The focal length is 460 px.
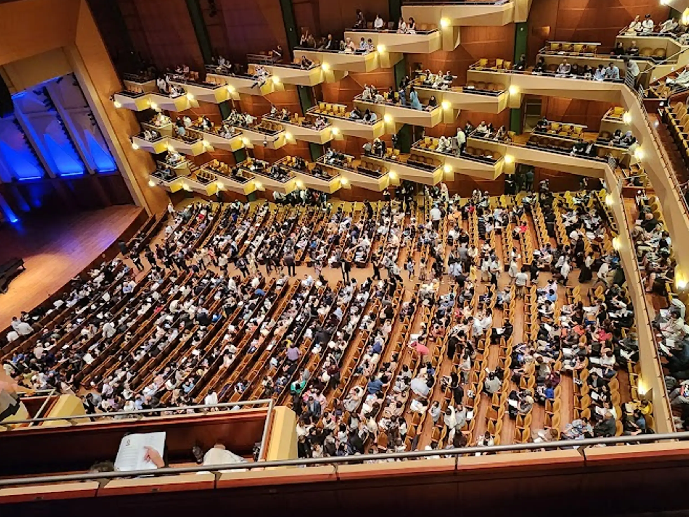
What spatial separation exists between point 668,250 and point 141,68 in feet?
57.4

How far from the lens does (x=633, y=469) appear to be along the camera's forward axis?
234 cm

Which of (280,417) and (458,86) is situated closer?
(280,417)

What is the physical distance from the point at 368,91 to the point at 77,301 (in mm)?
10070

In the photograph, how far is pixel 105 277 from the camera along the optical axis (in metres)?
13.9

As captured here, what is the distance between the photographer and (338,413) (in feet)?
25.6

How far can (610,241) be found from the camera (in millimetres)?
10151

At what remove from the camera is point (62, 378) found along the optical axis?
33.3 ft

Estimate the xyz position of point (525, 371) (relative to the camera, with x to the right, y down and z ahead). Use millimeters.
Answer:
(3031, 1833, 7694)

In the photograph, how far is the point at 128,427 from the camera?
4077 mm

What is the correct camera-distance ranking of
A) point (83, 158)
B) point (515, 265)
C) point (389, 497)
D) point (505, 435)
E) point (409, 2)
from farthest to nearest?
point (83, 158), point (409, 2), point (515, 265), point (505, 435), point (389, 497)

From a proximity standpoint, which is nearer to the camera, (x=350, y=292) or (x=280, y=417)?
(x=280, y=417)

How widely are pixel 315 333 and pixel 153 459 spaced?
19.4 ft

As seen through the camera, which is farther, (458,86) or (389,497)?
(458,86)

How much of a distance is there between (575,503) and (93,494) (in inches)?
105

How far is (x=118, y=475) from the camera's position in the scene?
274 centimetres

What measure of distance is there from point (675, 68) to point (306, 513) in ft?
37.6

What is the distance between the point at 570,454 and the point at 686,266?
520 centimetres

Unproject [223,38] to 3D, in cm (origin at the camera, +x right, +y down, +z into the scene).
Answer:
(-405, -745, 1507)

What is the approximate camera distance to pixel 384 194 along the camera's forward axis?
1522 centimetres

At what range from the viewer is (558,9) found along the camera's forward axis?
35.7 ft

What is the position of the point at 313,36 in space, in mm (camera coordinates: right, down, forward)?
(-927, -6971, 13823)

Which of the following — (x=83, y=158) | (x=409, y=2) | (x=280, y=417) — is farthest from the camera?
(x=83, y=158)
